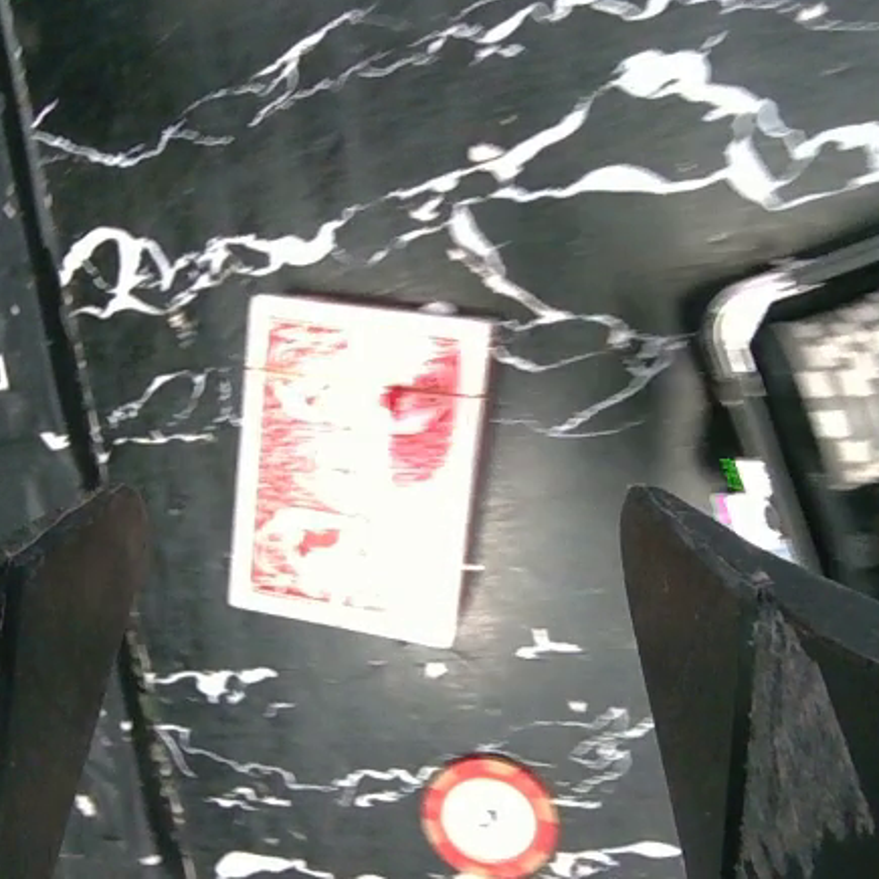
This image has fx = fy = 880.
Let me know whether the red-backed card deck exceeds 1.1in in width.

Yes

